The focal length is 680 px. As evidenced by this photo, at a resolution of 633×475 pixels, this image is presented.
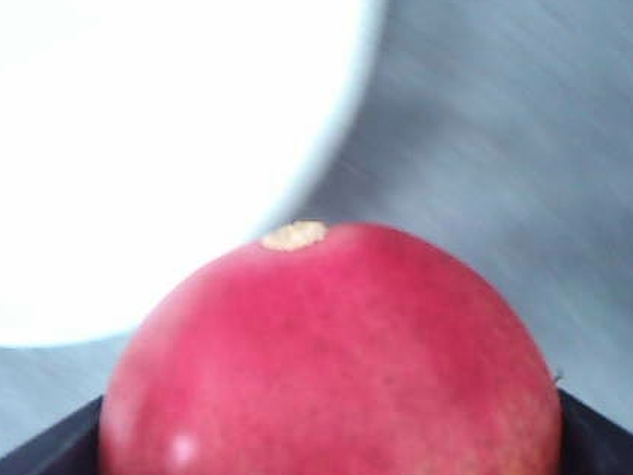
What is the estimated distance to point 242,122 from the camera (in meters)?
0.181

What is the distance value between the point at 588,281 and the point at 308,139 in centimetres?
8.1

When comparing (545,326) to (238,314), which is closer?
(238,314)

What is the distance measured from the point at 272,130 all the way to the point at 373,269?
0.088m

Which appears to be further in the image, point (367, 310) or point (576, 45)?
point (576, 45)

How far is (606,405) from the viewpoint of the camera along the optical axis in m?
0.178

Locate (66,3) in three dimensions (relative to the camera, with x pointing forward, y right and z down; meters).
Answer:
(0.188, -0.068, -0.063)

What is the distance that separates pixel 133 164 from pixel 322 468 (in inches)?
5.04

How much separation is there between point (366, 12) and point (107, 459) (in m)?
0.116

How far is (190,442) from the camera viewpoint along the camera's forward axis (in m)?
0.087

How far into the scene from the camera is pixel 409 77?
0.578 feet

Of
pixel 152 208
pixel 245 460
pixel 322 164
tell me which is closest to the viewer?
pixel 245 460

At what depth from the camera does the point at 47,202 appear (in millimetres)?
195

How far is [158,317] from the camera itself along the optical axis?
0.104m

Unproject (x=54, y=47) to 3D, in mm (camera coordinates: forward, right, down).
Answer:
(190, -72, -52)

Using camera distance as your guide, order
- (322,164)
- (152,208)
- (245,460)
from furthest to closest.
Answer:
1. (152,208)
2. (322,164)
3. (245,460)

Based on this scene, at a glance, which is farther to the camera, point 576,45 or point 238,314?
point 576,45

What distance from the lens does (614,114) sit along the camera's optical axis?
169mm

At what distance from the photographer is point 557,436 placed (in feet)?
0.329

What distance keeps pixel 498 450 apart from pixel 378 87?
4.41 inches

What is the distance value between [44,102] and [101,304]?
0.195ft

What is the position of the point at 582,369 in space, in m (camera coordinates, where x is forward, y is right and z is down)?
(0.178, 0.070, 0.035)

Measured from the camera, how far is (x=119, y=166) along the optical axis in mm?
190
